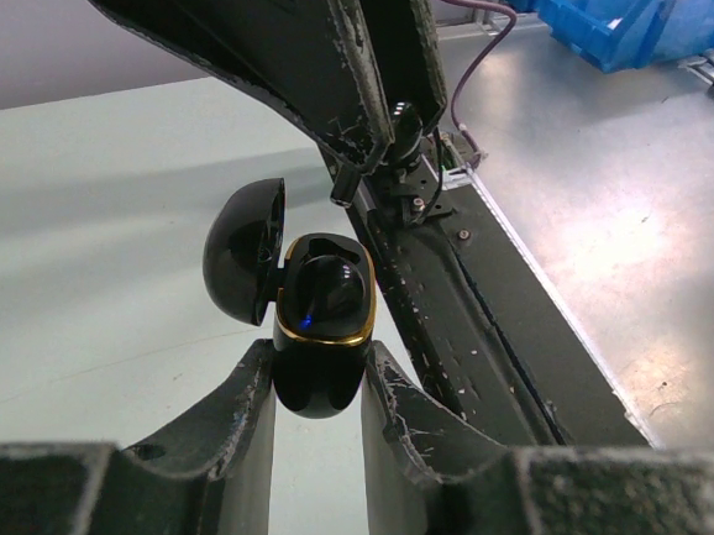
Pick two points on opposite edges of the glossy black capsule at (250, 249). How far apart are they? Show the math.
Real span: about 1.6 cm
Opposite edges: (205, 245), (279, 252)
Span in the image = sqrt((279 - 205)^2 + (252 - 245)^2) = 74 px
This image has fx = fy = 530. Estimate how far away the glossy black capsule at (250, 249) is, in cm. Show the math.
Distance = focal length * real span / span in the image = 530 * 1.6 / 74 = 11.5 cm
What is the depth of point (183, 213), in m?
0.55
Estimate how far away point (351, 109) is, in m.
0.12
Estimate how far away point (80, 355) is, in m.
0.44
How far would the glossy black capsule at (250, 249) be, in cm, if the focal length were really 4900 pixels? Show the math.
Distance = focal length * real span / span in the image = 4900 * 1.6 / 74 = 105.9 cm
